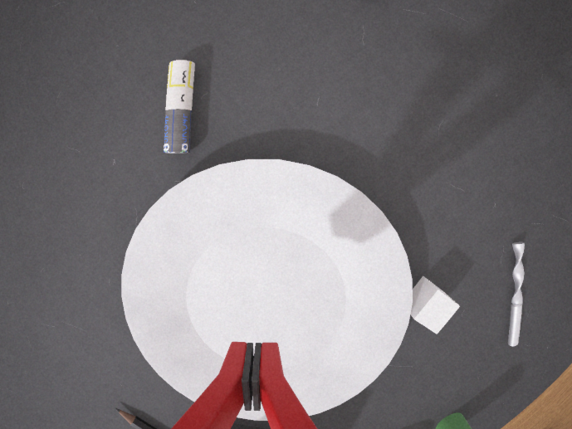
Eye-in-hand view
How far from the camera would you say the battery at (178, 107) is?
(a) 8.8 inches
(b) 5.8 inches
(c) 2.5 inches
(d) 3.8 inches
b
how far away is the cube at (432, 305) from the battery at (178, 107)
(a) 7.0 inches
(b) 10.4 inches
a
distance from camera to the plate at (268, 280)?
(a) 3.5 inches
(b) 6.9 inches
b
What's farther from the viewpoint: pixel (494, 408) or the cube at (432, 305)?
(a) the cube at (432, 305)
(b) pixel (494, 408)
b
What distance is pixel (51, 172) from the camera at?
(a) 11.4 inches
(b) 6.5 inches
b
